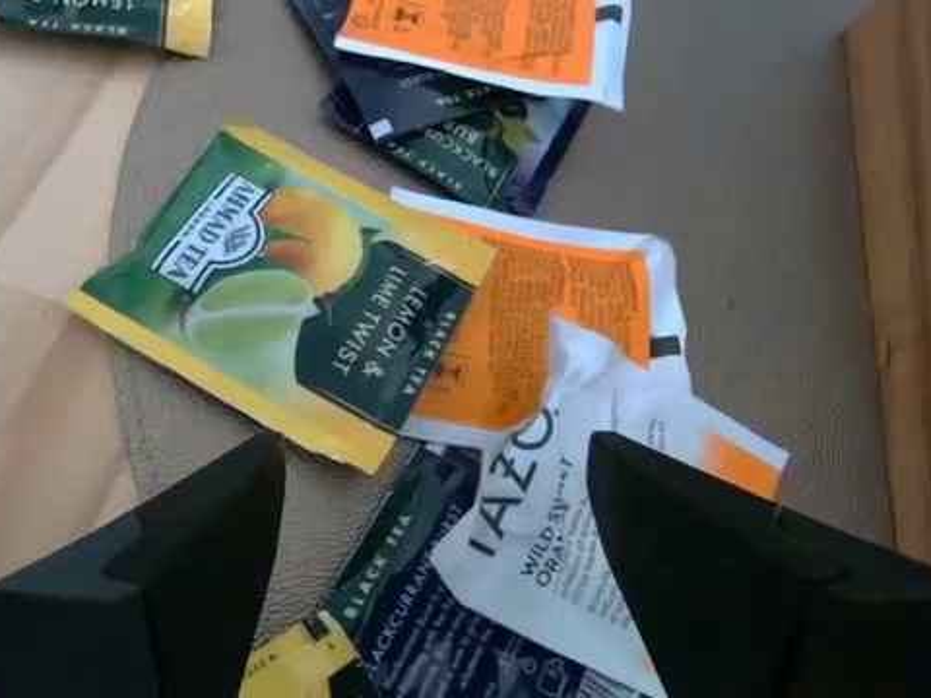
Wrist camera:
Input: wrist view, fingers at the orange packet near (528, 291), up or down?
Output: up
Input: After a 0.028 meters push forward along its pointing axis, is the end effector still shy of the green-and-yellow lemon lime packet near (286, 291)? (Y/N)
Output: Y
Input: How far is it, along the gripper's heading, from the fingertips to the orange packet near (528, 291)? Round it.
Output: approximately 0.06 meters
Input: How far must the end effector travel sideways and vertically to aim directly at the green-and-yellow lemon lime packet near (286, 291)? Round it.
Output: left 0.03 meters, up 0.02 meters
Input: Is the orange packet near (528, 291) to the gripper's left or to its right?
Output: right
